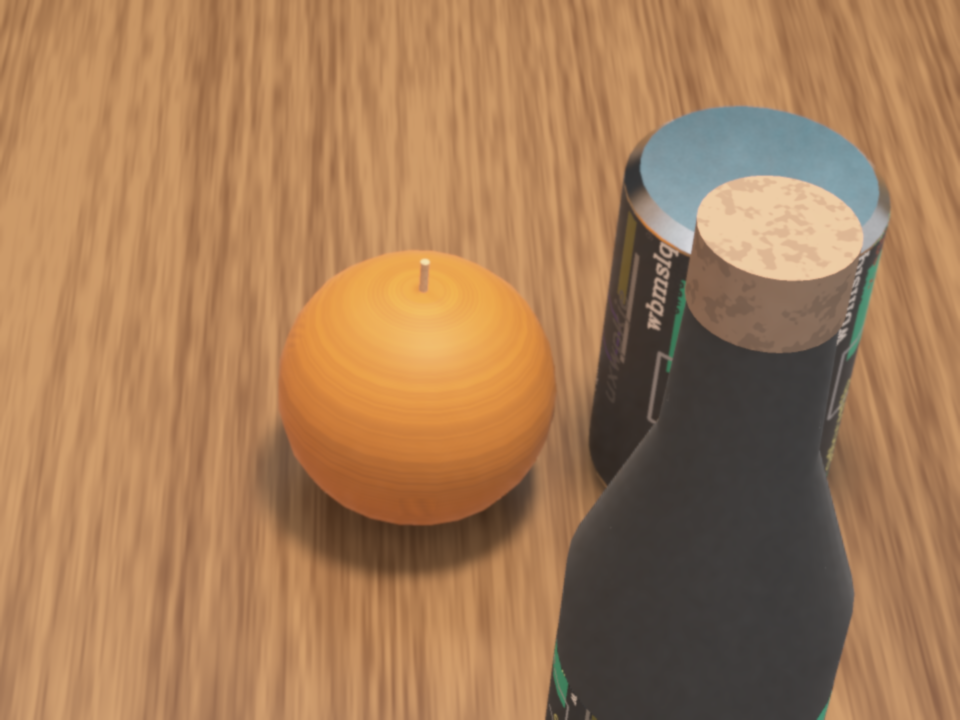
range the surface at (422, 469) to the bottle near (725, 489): 20.1 centimeters.
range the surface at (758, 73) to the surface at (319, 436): 30.0 centimeters.
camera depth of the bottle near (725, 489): 42.2 centimeters.
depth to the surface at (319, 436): 61.9 centimeters.
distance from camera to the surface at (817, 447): 42.6 centimeters.
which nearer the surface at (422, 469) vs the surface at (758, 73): The surface at (422, 469).
